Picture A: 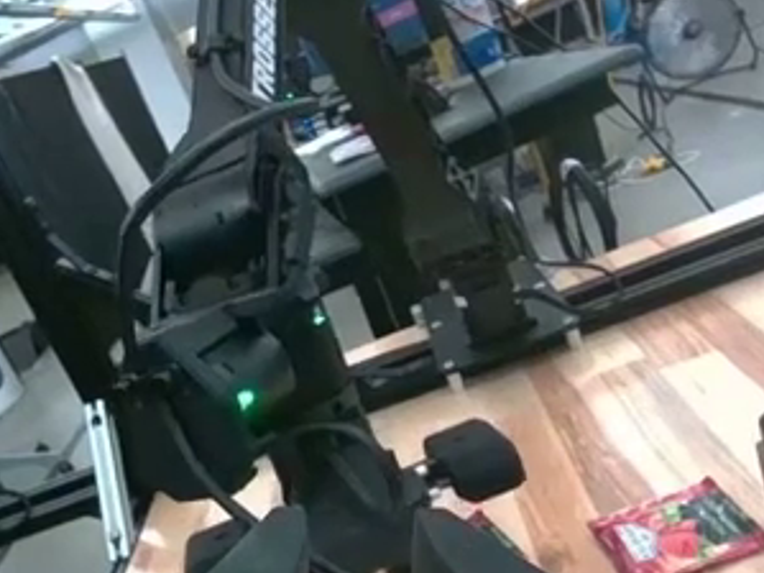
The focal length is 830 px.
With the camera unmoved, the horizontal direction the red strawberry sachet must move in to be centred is left.
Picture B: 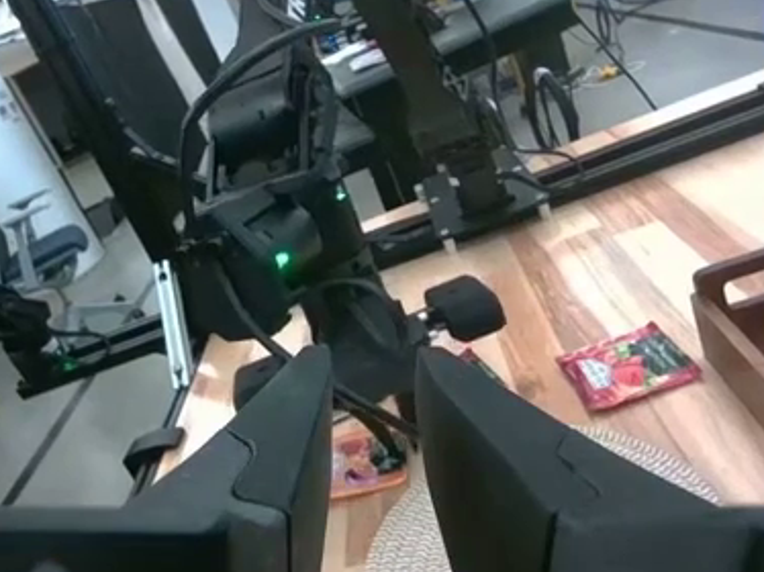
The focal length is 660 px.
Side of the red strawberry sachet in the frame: right.
